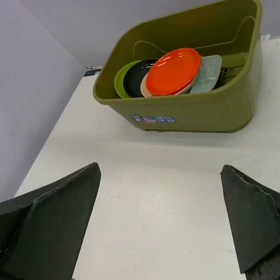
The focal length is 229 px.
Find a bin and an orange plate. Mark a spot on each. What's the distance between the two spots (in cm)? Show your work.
Bin: pixel (216, 111), depth ≈ 44.0 cm
Orange plate: pixel (173, 71), depth ≈ 57.0 cm
Offset in the image plane ≈ 14.4 cm
Depth offset = 57.0 − 44.0 = 13.0 cm
Distance = √(offset in the image plane² + depth offset²) = √(14.4² + 13.0²) = 19.4 cm
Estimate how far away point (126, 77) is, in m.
0.611
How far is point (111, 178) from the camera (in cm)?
62.3
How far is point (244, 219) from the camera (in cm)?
10.7
